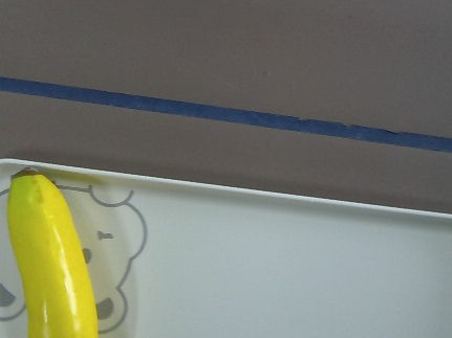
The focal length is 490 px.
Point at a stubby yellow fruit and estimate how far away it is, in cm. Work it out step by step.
Pixel: (42, 231)
Edge pixels: (22, 279), (88, 272)
Apparent size = sqrt((88 - 22)**2 + (279 - 272)**2) = 66 px
True size ~ 4.0 cm
Depth = focal length * true size / apparent size = 490 * 4.0 / 66 = 29.7 cm
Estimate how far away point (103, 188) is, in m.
0.34
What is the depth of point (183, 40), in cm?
34.6
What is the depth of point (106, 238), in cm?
33.6
